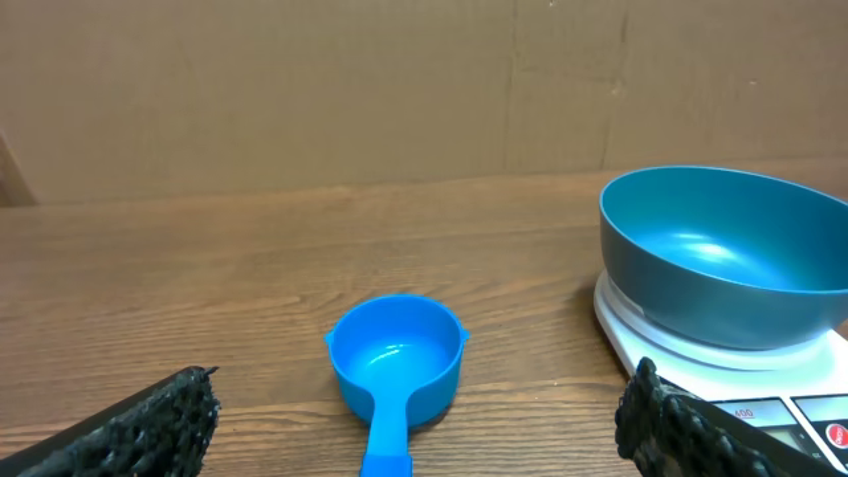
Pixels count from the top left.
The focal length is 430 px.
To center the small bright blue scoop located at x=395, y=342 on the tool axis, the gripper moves 2 centimeters to the left and 14 centimeters down.
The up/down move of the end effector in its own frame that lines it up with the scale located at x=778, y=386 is 12 centimeters down.
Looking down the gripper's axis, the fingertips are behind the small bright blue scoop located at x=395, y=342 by 18 centimeters.
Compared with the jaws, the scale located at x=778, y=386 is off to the right.
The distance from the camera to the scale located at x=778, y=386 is 26 centimeters.
